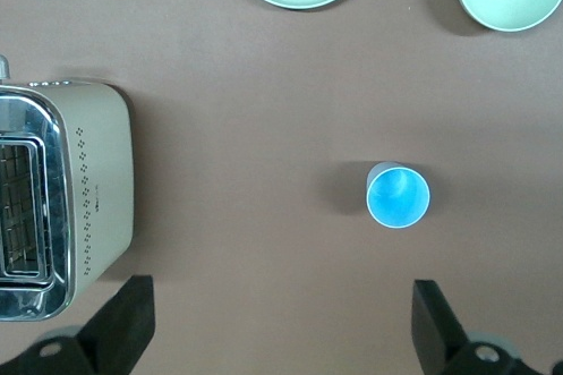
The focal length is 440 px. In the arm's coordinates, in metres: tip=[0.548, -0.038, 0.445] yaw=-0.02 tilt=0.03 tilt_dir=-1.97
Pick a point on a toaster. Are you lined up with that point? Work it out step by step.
Toaster: at (31, 189)
Spot straight below the gripper: (308, 144)
Gap right in the picture ≈ -0.292 m
Gap up in the picture ≈ -0.024 m
Picture right, in the arm's axes = (cos(yaw), sin(yaw)) = (cos(-0.02), sin(-0.02)) = (1.000, -0.020)
Picture up, in the arm's axes = (-sin(yaw), cos(yaw)) = (0.020, 1.000)
Move = gap right × picture right + gap up × picture up = -0.292 × (1.000, -0.020) + (-0.024) × (0.020, 1.000) = (-0.292, -0.018) m
Target = tip + move = (0.548, -0.038) + (-0.292, -0.018) = (0.256, -0.056) m
Length of the move = √((-0.292)² + (-0.018)²) = 0.293 m
Lined up (within 0.02 m)? 0.293 ≥ 0.02, so no
